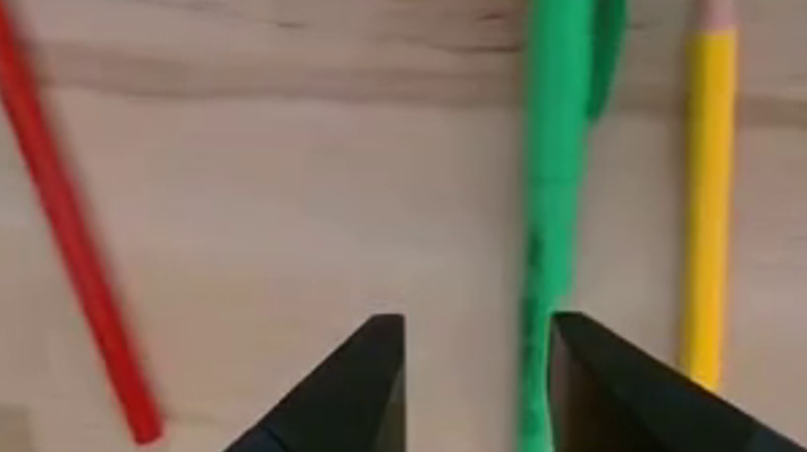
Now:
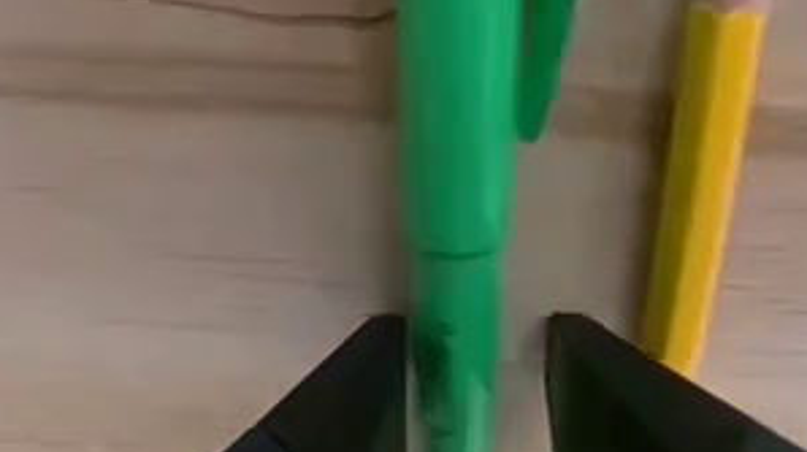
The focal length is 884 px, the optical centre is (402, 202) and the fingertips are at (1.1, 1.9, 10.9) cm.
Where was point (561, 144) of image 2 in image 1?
[623, 119]
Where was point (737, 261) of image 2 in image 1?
[743, 200]
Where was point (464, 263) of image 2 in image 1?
[556, 188]
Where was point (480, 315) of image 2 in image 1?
[567, 225]
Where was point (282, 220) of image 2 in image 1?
[461, 167]
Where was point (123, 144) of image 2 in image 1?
[374, 123]
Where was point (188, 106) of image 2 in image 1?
[411, 100]
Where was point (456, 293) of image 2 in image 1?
[552, 212]
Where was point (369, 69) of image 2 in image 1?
[510, 76]
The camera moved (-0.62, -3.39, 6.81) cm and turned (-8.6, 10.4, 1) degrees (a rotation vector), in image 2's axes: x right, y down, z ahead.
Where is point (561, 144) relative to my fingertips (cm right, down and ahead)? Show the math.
In image 1: (623, 119)
Lens distortion: small
With the camera's turn undone = (623, 119) rotated by (8.6, -10.4, -1) degrees = (459, -16)
Shift in y = -16 - 144 = -160 px
Pixels from centre = -16 - 202 = -218 px
Depth = (focal length × move down - pixels from centre × move ahead) / shift = (884 × (-3.39) - (-218) × 6.81) / (-160) = (-2996.76 - (-1484.58)) / (-160) = -1512.18 / (-160) = 9.5 cm
Right of the camera = (x - centre x) × depth / focal length = (561 - 402) × 9.5 / 884 = 1.7 cm
Down from the camera = (y - centre y) × depth / focal length = (144 - 202) × 9.5 / 884 = -0.6 cm
Offset = (right, down, depth) - fingertips = (1.7, -0.6, 9.5) - (1.1, 1.9, 10.9) = (0.6, -2.5, -1.4) cm
Between the fingers? no
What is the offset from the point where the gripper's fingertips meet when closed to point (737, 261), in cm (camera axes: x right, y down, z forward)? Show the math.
In image 1: (743, 200)
Lens distortion: small
With the camera's turn undone = (743, 200) rotated by (8.6, -10.4, -1) degrees = (570, 65)
Shift in y = 65 - 261 = -196 px
Pixels from centre = 65 - 202 = -137 px
Depth = (focal length × move down - pixels from centre × move ahead) / shift = (884 × (-3.39) - (-137) × 6.81) / (-196) = (-2996.76 - (-932.97)) / (-196) = -2063.79 / (-196) = 10.5 cm
Right of the camera = (x - centre x) × depth / focal length = (737 - 402) × 10.5 / 884 = 4.0 cm
Down from the camera = (y - centre y) × depth / focal length = (261 - 202) × 10.5 / 884 = 0.7 cm
Offset = (right, down, depth) - fingertips = (4.0, 0.7, 10.5) - (1.1, 1.9, 10.9) = (2.9, -1.2, -0.4) cm
Between the fingers? maybe
